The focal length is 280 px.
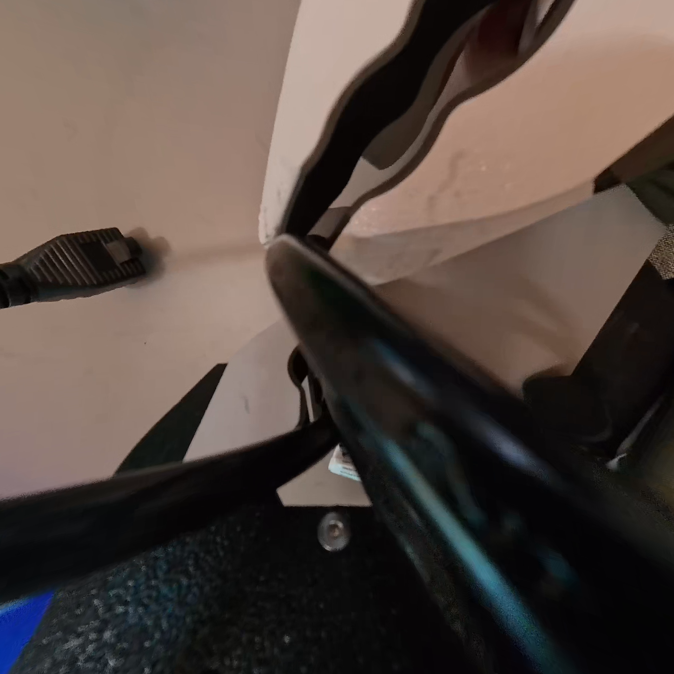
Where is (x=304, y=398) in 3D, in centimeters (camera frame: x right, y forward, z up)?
(-0.9, 8.1, -1.8)

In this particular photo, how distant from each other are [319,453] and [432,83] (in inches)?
4.00

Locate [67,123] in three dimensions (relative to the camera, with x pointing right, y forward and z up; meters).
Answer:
(-0.143, 0.150, 0.113)

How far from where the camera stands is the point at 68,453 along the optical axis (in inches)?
7.88

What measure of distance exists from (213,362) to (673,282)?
0.31 meters

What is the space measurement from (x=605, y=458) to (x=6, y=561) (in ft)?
1.00

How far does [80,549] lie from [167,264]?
16.3 centimetres

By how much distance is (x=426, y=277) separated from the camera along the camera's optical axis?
0.537 ft

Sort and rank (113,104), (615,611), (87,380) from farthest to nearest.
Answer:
(87,380) → (113,104) → (615,611)

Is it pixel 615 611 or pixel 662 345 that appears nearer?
pixel 615 611

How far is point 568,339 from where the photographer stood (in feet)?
0.56

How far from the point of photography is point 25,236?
0.17m

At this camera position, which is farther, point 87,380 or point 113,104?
point 87,380

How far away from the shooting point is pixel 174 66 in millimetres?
142

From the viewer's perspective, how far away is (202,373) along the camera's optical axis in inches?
7.22

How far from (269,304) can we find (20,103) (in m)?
0.16

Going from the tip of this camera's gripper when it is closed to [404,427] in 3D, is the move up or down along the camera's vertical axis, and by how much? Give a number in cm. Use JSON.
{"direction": "down", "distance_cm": 2.4}

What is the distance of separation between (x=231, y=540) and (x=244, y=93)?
0.19 meters

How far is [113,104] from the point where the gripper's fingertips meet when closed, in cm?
16.0

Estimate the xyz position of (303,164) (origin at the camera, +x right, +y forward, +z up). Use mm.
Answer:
(-7, 55, 34)

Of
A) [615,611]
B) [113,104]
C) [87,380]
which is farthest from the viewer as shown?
[87,380]

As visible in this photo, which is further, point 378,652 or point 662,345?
point 662,345

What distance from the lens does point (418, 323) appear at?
6.43 inches

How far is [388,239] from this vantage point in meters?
0.06

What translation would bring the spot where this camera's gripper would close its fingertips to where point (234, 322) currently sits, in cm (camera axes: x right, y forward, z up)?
(-6.3, 3.1, -0.1)

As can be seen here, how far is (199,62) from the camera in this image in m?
0.14

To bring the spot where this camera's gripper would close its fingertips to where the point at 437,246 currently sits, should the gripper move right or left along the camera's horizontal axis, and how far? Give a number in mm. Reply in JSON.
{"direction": "right", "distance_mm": 20}
